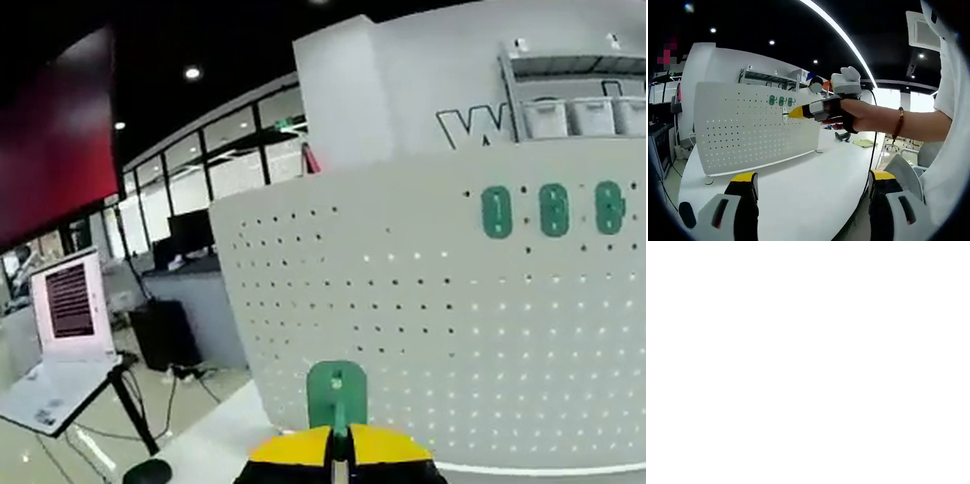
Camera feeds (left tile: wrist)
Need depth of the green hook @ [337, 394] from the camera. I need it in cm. The green hook @ [337, 394] sits about 13.1 cm away.
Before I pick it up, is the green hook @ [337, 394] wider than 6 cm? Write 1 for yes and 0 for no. 0
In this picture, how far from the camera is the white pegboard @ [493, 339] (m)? Roughly 0.291 m.
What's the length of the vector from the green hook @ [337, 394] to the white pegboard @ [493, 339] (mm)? Roughly 218 mm.
